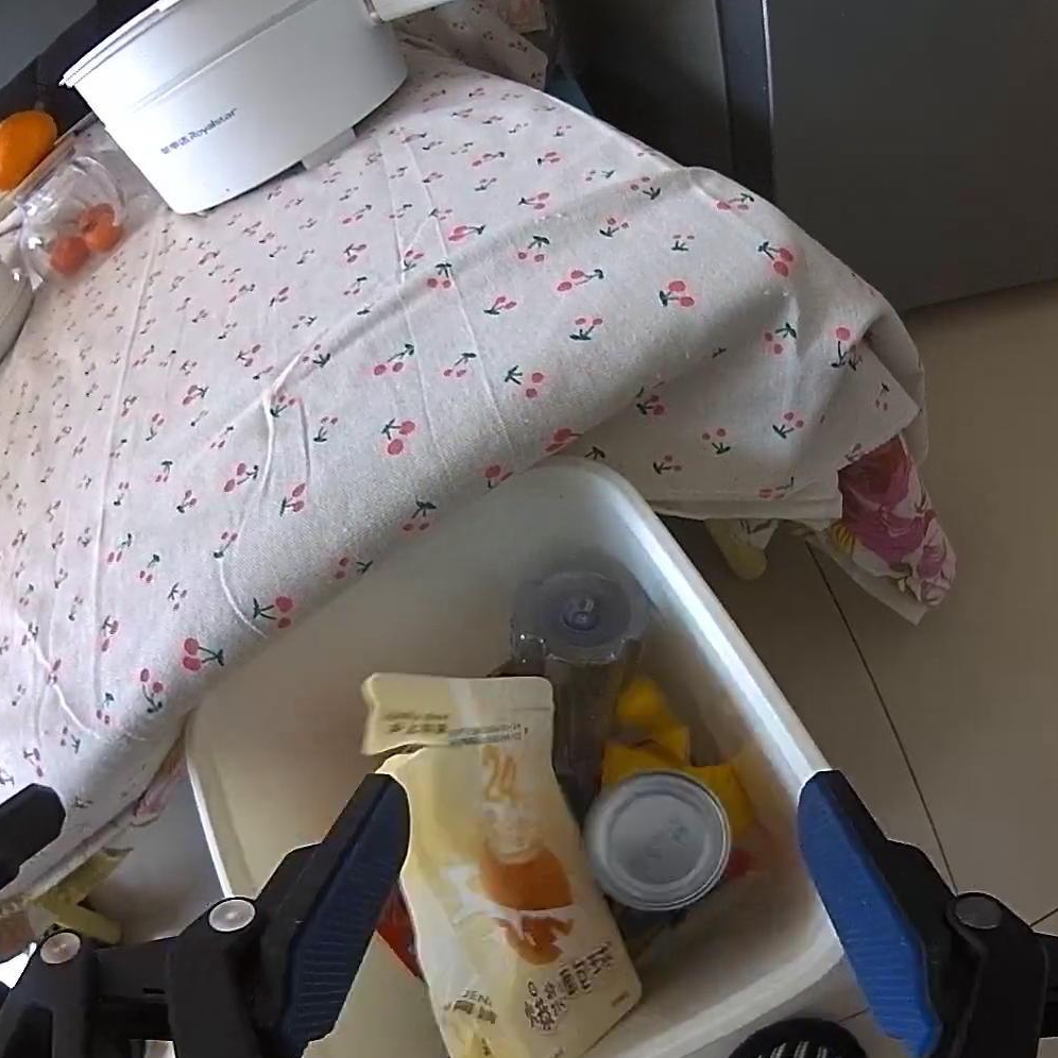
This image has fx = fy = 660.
Looking at the tin can located at (657, 836), how wide is it?
[A] 61 mm
[B] 130 mm
[C] 593 mm
[D] 278 mm
Answer: [A] 61 mm
What depth does the camera see the cream snack pouch located at (522, 951) at?
[A] 112 mm
[B] 32 mm
[C] 60 mm
[D] 211 mm
Answer: [D] 211 mm
